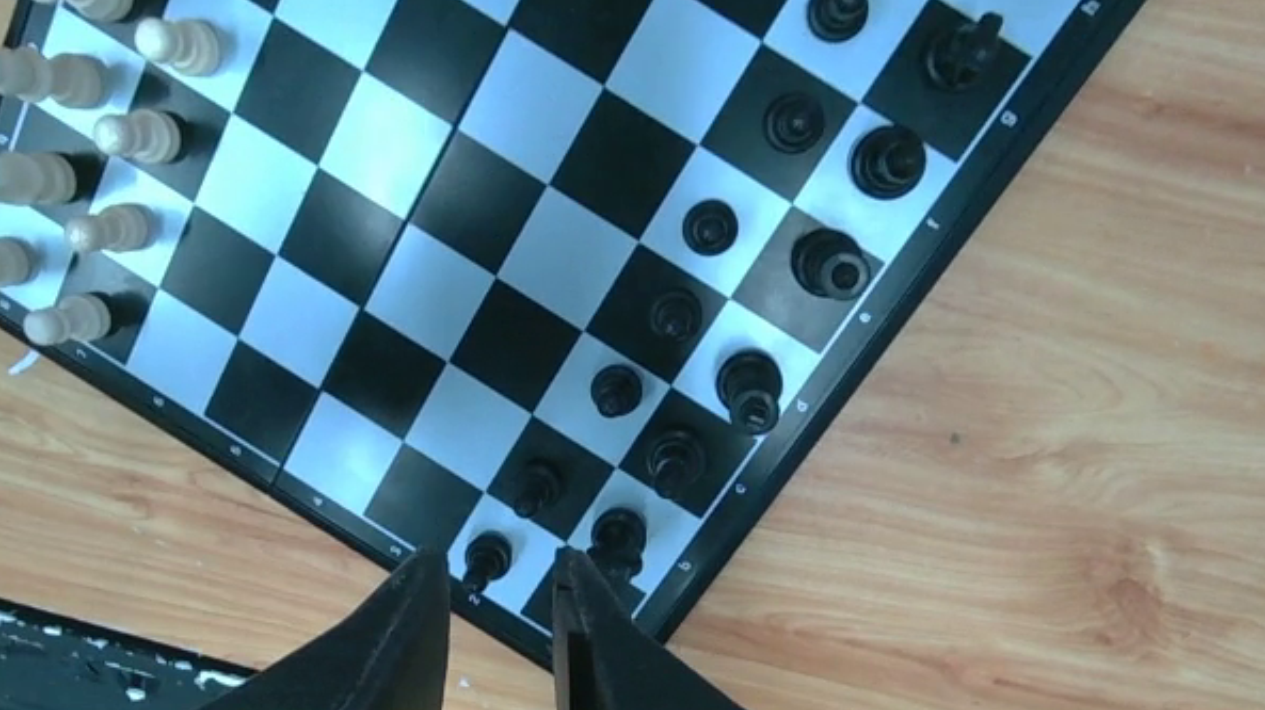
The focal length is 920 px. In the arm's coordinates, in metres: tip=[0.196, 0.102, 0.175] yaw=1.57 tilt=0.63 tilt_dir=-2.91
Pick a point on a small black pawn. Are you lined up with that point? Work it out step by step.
Small black pawn: pixel (615, 389)
Where the gripper would land if lowered straight down: (594, 399)
Gap right in the image ~ 0.006 m
Gap up in the image ~ 0.003 m
Image right, in the arm's axes = (cos(yaw), sin(yaw)) = (cos(1.57), sin(1.57)) = (0.001, 1.000)
Image up, in the arm's axes = (-sin(yaw), cos(yaw)) = (-1.000, 0.001)
Move = gap right * image right + gap up * image up = 0.006 * (0.001, 1.000) + 0.003 * (-1.000, 0.001) = (-0.003, 0.006) m
Goal = tip + move = (0.196, 0.102) + (-0.003, 0.006) = (0.193, 0.108) m
Distance to move = sqrt((-0.003)**2 + 0.006**2) = 0.007 m
Lined up (within 0.02 m)? 0.007 < 0.02, so yes
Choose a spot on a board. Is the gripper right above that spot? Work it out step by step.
Board: pixel (472, 116)
Where the gripper would land if lowered straight down: (594, 399)
Gap right in the image ~ -0.038 m
Gap up in the image ~ 0.082 m
Image right, in the arm's axes = (cos(yaw), sin(yaw)) = (cos(1.57), sin(1.57)) = (0.001, 1.000)
Image up, in the arm's axes = (-sin(yaw), cos(yaw)) = (-1.000, 0.001)
Move = gap right * image right + gap up * image up = -0.038 * (0.001, 1.000) + 0.082 * (-1.000, 0.001) = (-0.082, -0.038) m
Goal = tip + move = (0.196, 0.102) + (-0.082, -0.038) = (0.114, 0.064) m
Distance to move = sqrt((-0.082)**2 + (-0.038)**2) = 0.090 m
Lined up (within 0.02 m)? 0.090 >= 0.02, so no
